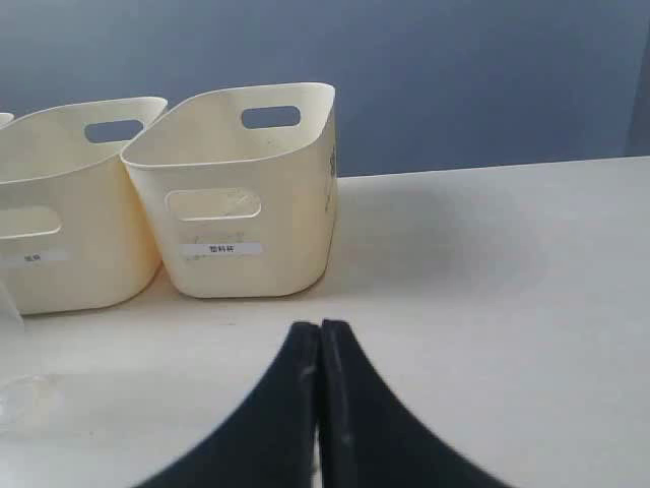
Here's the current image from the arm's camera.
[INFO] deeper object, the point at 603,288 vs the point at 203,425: point at 603,288
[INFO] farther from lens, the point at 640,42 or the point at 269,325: point at 640,42
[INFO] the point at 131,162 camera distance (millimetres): 448
